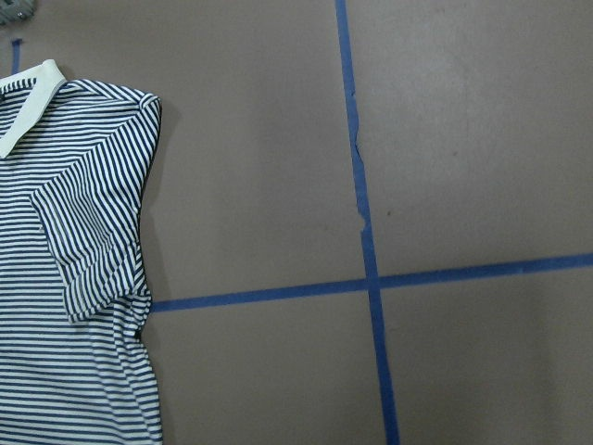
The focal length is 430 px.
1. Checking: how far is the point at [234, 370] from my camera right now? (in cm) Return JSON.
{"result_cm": 36.3}
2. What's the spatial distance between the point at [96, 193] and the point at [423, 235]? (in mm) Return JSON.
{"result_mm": 314}
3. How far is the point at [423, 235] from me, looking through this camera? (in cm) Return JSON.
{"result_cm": 34.9}
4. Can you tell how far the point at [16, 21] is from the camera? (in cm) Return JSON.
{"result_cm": 54.2}
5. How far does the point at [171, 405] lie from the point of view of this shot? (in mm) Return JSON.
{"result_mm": 369}
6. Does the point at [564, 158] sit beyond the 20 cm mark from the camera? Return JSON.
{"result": true}
